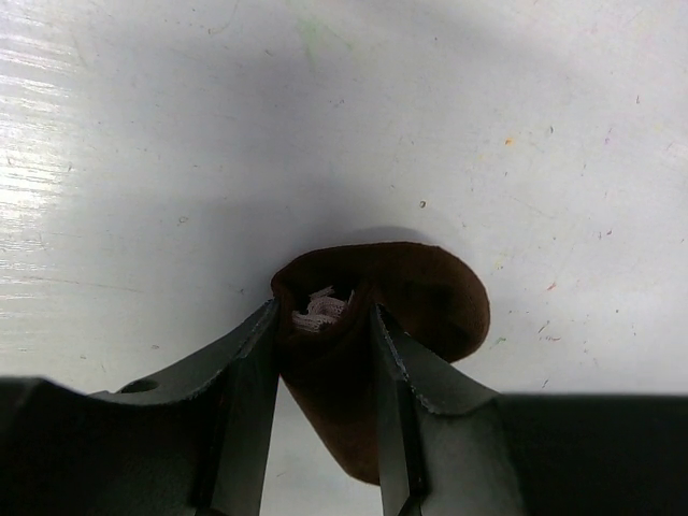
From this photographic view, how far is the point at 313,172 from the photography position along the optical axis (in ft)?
0.46

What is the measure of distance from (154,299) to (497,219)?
0.14 meters

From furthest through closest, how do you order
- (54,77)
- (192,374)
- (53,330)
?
1. (53,330)
2. (54,77)
3. (192,374)

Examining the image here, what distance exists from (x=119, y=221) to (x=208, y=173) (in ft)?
0.10

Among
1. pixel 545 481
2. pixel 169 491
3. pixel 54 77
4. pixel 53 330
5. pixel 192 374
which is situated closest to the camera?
pixel 545 481

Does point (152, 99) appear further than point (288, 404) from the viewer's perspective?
No

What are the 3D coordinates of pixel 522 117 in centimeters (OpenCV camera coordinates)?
(7.1, -5.6, 16.4)

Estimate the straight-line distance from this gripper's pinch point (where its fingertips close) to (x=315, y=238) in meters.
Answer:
0.03

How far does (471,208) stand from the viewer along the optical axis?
17.5 centimetres

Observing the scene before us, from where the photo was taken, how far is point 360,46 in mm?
129

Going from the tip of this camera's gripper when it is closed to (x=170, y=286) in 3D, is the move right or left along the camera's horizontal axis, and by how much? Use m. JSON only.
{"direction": "left", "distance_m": 0.051}

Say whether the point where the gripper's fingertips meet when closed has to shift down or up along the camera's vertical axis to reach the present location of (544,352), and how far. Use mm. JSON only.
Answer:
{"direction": "down", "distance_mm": 36}

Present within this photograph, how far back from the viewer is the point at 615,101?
179 millimetres

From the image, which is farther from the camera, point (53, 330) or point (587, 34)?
point (587, 34)

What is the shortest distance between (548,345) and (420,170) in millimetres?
153

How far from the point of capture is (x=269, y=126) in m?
0.13

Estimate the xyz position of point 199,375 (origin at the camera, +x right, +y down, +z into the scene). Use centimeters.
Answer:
(-2.8, 2.2, 8.2)

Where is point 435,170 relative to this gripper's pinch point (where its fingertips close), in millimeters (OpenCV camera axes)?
(41, -52, 10)

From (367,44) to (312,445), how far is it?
17.5 centimetres

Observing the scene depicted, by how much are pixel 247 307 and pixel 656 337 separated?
295 mm

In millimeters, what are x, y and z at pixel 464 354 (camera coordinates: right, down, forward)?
(51, 39, 174)

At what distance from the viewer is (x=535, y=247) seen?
0.663ft

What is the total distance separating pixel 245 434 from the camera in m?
0.09

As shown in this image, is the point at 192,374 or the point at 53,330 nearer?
the point at 192,374

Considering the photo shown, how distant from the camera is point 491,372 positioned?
0.23 m

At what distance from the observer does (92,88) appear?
0.351 ft

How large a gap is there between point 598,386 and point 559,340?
0.08 metres
